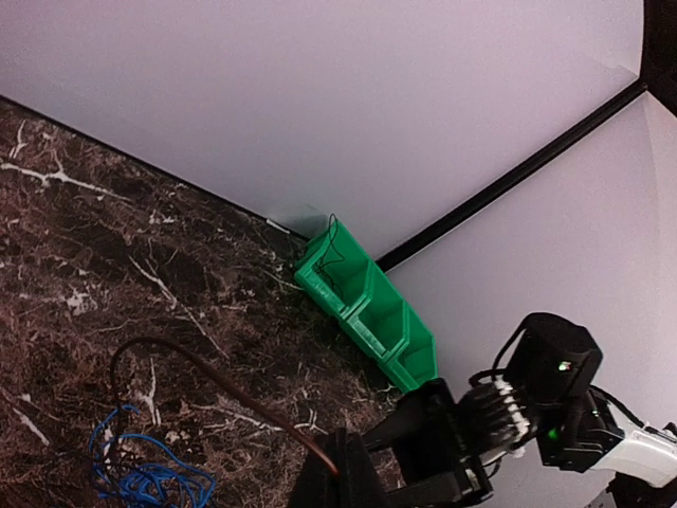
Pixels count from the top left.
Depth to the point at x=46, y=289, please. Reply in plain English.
The point at x=46, y=289 is at a depth of 26.9 cm.
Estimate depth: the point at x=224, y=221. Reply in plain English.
Looking through the camera, the point at x=224, y=221 is about 56.5 cm away.
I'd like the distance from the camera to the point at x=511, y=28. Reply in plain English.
Seen from the camera, the point at x=511, y=28 lies at a depth of 48.1 cm.
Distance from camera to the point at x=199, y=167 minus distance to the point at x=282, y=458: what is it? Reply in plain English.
Subtracting the depth of the point at x=282, y=458 from that of the point at x=199, y=167 gives 17.4 cm.
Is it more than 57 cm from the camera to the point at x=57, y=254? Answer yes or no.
no
